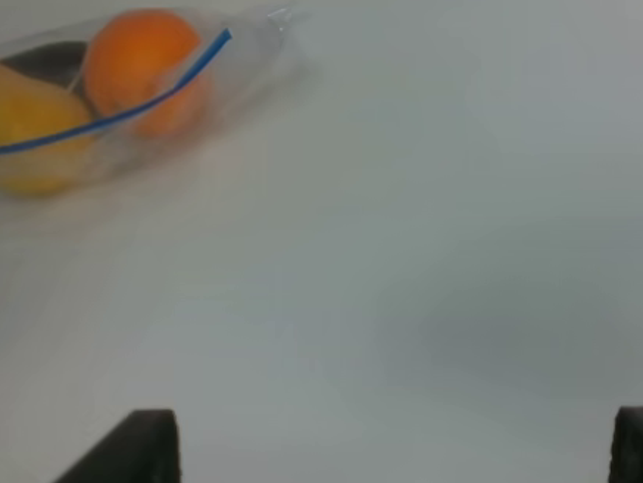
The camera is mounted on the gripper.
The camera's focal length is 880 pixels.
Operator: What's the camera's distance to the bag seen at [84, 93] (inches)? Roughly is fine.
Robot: 22 in
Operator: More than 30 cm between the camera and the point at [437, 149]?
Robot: yes
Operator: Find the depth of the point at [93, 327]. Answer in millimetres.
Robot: 496 mm
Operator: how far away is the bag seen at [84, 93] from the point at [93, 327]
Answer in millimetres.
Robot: 149 mm
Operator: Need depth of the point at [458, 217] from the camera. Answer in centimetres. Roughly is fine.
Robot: 49 cm
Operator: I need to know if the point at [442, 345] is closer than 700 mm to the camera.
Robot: yes
